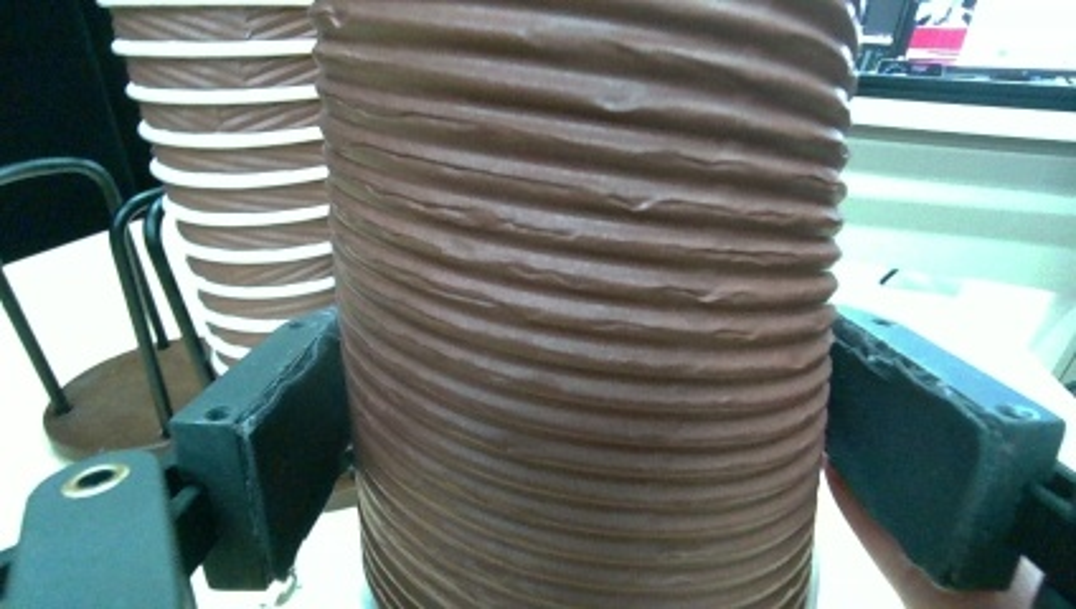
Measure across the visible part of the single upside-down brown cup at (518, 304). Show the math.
Real size ≈ 5.9 cm
Opposite edges: (341, 304), (828, 304)
Size in pixels = 828 - 341 = 487 px
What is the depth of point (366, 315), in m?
0.065
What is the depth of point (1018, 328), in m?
1.527
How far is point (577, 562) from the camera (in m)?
0.063
